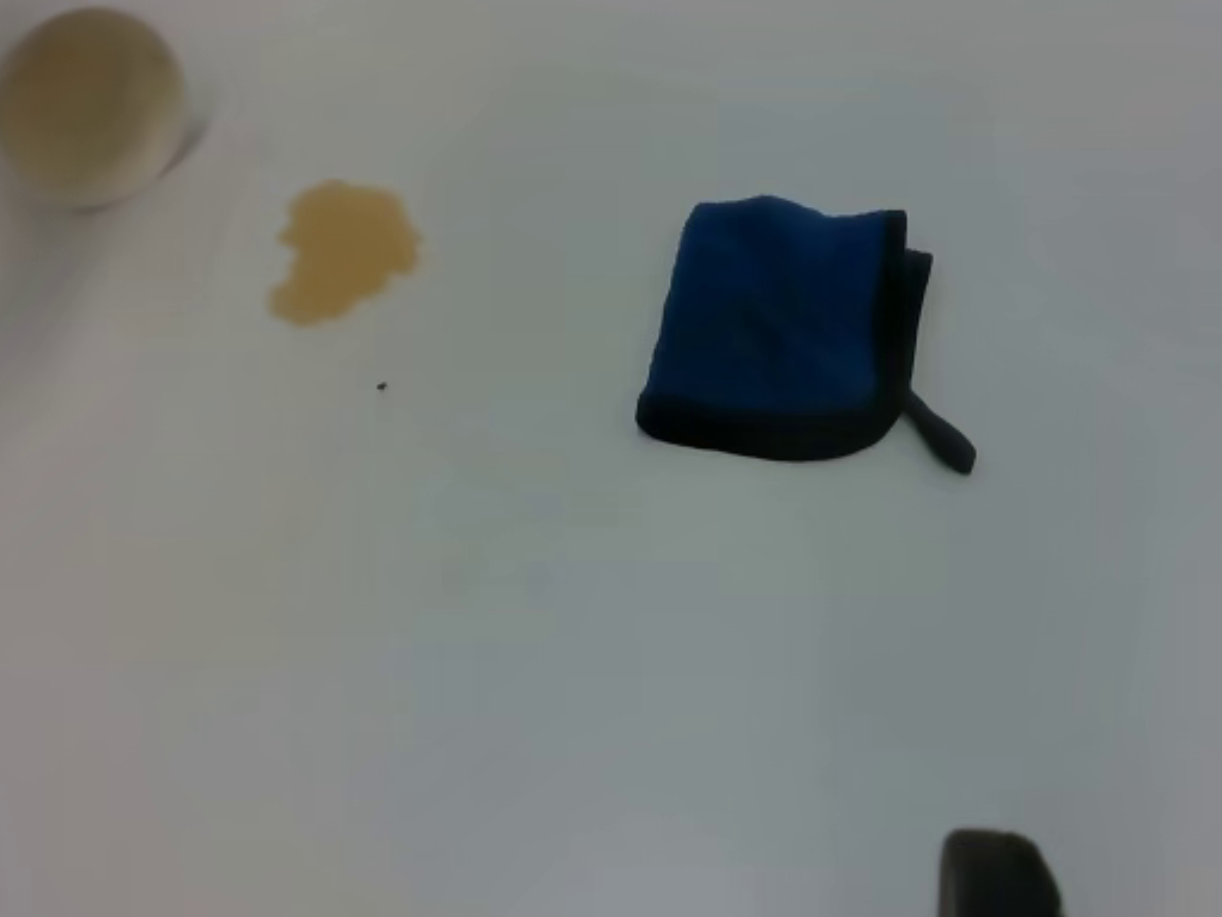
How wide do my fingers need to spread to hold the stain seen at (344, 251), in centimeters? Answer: roughly 5.9 centimeters
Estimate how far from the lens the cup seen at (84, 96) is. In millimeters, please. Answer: roughly 636 millimeters
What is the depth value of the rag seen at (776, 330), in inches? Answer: roughly 23.0 inches
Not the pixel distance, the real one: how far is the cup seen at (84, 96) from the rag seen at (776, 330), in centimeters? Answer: roughly 32.1 centimeters
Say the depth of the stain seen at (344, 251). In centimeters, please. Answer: roughly 63.6 centimeters
